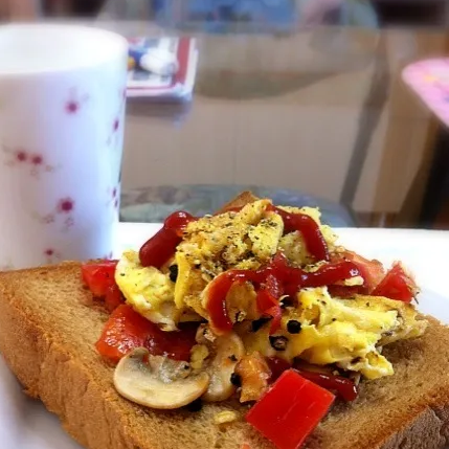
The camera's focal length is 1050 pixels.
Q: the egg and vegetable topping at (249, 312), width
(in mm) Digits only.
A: 80
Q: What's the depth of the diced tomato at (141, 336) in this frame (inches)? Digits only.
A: 11.2
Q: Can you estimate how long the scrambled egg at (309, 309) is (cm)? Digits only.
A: 8.0
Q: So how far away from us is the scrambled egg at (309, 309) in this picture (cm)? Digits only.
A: 26.9
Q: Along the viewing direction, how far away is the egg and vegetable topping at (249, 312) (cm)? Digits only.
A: 27.5
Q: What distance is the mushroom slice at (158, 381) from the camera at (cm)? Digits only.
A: 27.2
